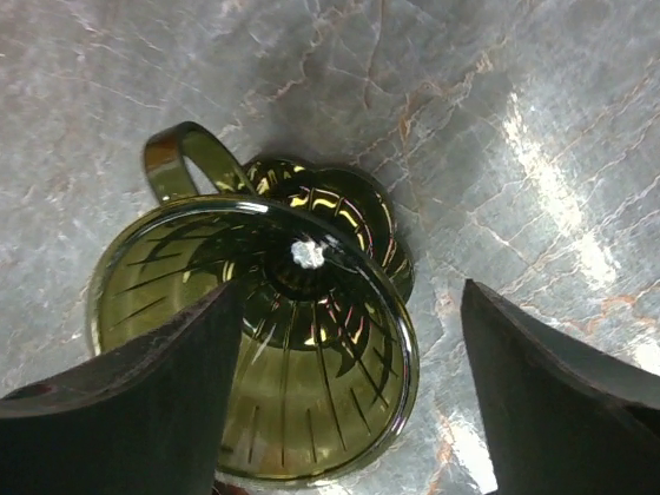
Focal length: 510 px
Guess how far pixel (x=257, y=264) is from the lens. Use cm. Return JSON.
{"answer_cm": 22.3}

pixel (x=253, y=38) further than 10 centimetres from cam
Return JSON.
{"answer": true}

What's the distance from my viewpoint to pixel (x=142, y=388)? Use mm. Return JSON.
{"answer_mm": 78}

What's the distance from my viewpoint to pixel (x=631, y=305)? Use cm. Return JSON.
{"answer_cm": 21.2}

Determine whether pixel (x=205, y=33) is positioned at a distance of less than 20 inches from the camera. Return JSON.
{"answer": true}

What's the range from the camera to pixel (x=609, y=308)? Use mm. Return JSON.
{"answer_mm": 215}

